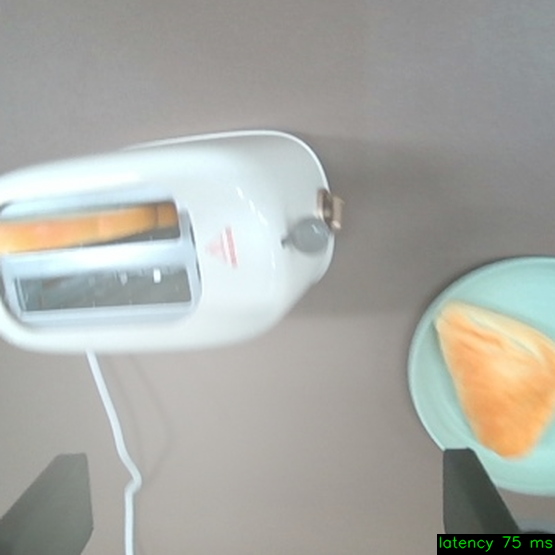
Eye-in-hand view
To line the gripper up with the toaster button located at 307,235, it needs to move 0.7 cm right.
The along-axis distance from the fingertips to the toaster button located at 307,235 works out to 21.6 cm.
